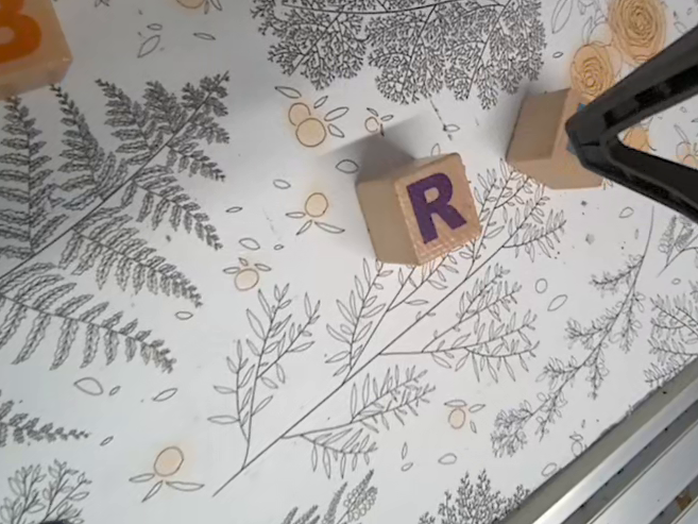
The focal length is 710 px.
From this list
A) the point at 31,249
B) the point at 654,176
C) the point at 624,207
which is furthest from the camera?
the point at 624,207

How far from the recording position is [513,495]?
0.30 m

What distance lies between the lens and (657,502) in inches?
13.49

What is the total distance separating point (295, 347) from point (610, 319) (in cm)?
15.2

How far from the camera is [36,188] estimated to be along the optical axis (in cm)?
22.2

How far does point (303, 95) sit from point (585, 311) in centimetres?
15.8

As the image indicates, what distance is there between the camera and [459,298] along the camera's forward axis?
28.9cm

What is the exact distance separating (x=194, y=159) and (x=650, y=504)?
0.26 metres

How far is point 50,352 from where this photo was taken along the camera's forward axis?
22.7 cm

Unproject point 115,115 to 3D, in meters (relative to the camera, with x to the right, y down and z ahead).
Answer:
(-0.072, -0.044, 0.230)

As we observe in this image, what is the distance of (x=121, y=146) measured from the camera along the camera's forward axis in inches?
9.11

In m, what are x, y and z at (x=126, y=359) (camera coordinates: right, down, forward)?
(-0.067, 0.026, 0.236)

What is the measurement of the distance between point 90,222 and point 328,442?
108 millimetres

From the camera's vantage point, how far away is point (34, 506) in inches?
8.98

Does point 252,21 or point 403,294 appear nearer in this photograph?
point 252,21

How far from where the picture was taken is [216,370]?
24.9 cm

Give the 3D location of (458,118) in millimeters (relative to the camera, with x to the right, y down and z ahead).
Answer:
(46, -55, 285)

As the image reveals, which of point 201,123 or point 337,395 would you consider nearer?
point 201,123

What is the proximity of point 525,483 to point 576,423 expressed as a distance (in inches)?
1.36

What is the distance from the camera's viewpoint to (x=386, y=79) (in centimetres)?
27.0

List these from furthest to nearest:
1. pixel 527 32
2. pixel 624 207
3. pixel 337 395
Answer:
pixel 624 207
pixel 527 32
pixel 337 395

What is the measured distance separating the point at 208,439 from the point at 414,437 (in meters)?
0.08

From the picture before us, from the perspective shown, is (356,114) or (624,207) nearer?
(356,114)
